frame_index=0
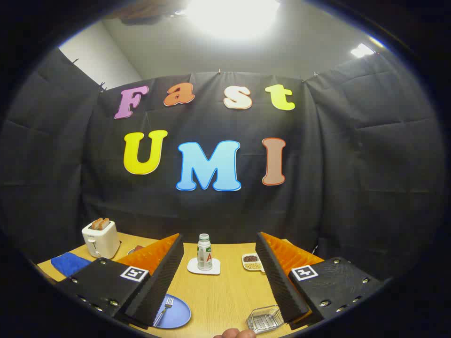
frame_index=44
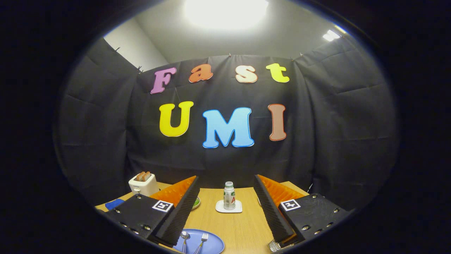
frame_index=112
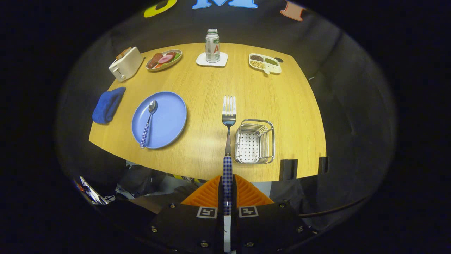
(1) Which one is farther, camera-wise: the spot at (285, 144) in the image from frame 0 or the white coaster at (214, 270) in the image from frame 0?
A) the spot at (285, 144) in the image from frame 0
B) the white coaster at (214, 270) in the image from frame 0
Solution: A)
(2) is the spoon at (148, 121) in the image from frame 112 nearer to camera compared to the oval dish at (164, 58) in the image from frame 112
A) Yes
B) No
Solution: A)
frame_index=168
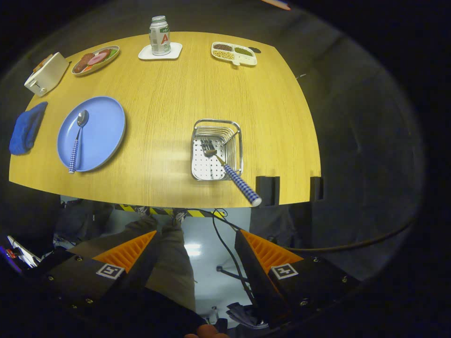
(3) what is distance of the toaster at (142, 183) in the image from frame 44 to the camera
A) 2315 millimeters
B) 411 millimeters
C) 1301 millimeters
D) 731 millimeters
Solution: B)
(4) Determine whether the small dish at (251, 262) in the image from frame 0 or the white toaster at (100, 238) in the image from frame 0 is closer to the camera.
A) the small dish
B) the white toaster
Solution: B)
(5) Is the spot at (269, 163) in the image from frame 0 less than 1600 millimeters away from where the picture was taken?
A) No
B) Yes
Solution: B)
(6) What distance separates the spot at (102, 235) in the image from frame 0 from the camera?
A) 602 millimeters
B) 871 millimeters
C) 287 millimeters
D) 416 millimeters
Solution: D)
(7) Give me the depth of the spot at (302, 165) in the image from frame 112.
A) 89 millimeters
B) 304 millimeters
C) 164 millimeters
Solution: B)
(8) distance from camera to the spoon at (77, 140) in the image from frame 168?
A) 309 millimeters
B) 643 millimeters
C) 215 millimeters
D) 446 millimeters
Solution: C)
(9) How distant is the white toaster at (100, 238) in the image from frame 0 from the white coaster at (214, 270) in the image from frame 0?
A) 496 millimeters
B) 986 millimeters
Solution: A)
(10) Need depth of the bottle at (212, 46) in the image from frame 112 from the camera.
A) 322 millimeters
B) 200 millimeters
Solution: A)
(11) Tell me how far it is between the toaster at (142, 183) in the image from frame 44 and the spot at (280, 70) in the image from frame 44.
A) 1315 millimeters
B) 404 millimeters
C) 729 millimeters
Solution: A)
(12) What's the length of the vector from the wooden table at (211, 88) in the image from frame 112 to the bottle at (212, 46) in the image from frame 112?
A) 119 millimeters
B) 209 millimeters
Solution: B)
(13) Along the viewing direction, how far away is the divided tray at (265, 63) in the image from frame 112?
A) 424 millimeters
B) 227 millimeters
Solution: A)
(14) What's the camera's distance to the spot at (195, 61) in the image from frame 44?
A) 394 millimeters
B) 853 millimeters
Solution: B)
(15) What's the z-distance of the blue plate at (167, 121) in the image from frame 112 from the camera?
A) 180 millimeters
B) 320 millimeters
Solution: B)
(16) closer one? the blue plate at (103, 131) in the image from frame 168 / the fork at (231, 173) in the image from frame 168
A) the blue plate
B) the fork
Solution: B)
